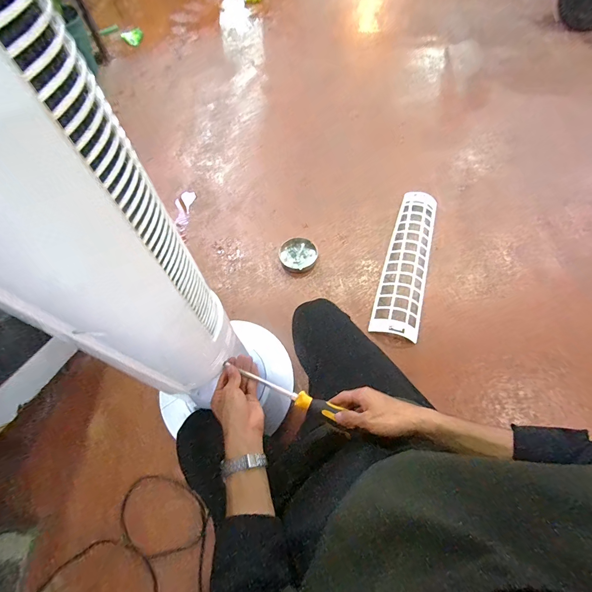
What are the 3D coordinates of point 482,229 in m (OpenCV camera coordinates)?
(0.605, -0.217, 1.041)

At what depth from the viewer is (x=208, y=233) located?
1.069 metres

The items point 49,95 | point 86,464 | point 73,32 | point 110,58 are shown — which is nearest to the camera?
point 49,95

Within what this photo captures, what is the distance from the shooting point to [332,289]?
96.3 cm

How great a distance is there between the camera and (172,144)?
1.219 meters

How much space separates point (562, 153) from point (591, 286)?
0.508 metres

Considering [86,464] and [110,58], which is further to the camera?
[110,58]

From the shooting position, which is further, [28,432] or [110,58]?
[110,58]

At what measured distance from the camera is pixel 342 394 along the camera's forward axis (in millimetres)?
502

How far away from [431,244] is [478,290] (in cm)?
20.0

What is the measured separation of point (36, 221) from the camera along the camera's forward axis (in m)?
0.251

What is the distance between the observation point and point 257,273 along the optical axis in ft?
3.297

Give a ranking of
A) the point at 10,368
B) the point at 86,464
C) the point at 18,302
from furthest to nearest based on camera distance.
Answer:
the point at 86,464 > the point at 10,368 > the point at 18,302

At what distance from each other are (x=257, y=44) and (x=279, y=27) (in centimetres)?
27.1

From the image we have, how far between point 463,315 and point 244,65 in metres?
1.494

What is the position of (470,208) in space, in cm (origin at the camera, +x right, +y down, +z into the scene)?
(58.8, -29.6, 107.8)

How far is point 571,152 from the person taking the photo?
3.671ft

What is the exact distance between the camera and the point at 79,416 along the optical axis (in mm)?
779

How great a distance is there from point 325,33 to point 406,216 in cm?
138.4

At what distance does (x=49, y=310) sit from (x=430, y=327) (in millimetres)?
853

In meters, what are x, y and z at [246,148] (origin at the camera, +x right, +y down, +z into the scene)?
(-0.201, -0.600, 1.302)

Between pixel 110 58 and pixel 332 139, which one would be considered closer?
pixel 332 139

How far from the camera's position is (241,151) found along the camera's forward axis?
1289 mm
